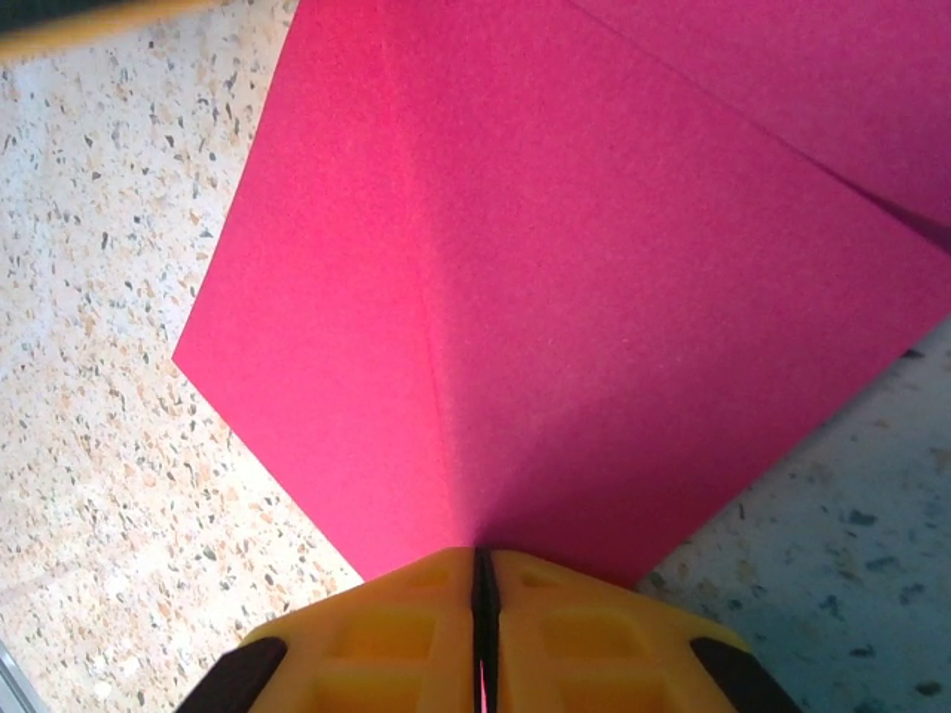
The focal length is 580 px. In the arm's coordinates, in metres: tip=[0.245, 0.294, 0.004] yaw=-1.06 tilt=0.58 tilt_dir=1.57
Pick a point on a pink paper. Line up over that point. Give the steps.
Pink paper: pixel (526, 300)
Spot straight below the gripper: (486, 578)
Offset right in the picture ≈ 0.008 m
Offset up in the picture ≈ 0.045 m
Picture right, in the arm's axes = (cos(yaw), sin(yaw)) = (cos(-1.06), sin(-1.06)) = (0.489, -0.872)
Picture up, in the arm's axes = (-sin(yaw), cos(yaw)) = (0.872, 0.489)
Move = offset right × picture right + offset up × picture up = 0.008 × (0.489, -0.872) + 0.045 × (0.872, 0.489) = (0.043, 0.015) m
New position = tip + move = (0.245, 0.294) + (0.043, 0.015) = (0.288, 0.309) m
Length of the move = √(0.043² + 0.015²) = 0.046 m
Lined up before the move (within 0.02 m)? 0.046 ≥ 0.02, so no
